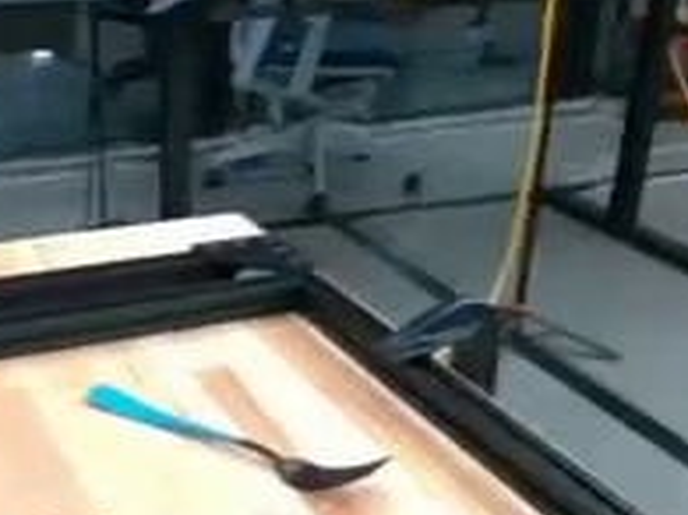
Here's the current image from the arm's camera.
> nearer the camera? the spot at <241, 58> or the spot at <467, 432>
the spot at <467, 432>
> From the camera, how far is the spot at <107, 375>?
24.3 inches
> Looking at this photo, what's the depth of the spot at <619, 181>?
136.7 inches
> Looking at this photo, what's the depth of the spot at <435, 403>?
23.7 inches
